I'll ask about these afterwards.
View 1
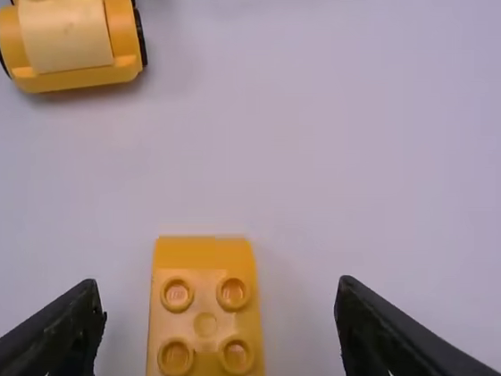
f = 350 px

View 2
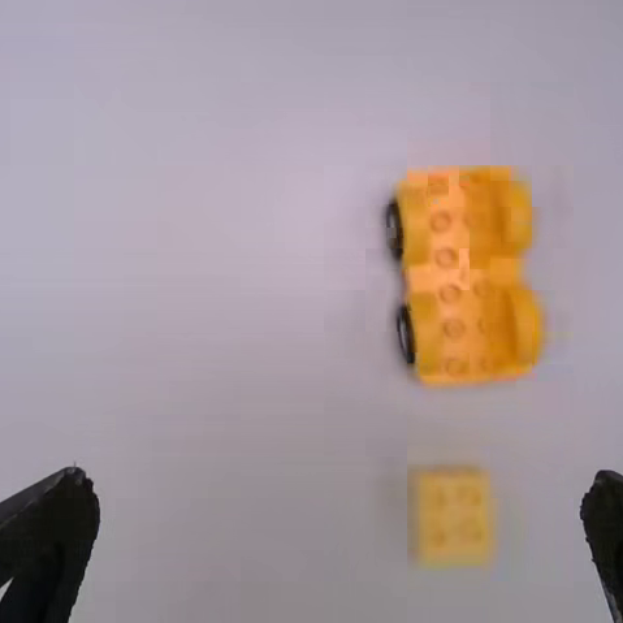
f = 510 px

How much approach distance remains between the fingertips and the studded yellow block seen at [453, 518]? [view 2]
approximately 0.092 meters
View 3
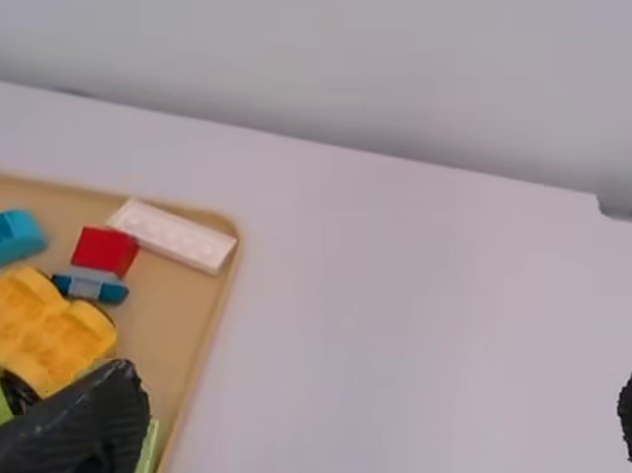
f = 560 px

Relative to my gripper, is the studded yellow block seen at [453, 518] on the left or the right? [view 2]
right
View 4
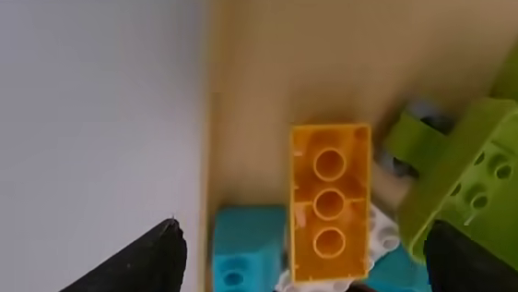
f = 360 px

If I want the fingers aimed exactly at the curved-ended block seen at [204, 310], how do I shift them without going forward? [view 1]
0.004 meters left / 0.004 meters down
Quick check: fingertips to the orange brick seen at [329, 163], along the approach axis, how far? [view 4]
approximately 0.053 meters
